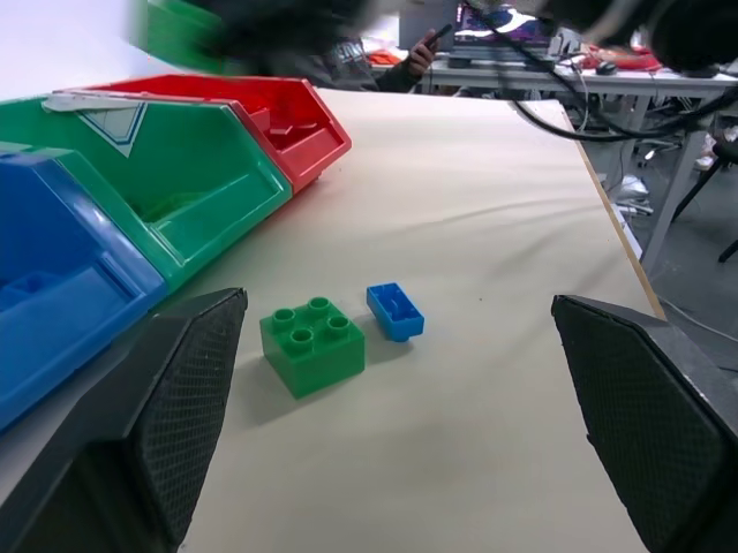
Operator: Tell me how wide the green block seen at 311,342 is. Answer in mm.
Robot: 38 millimetres
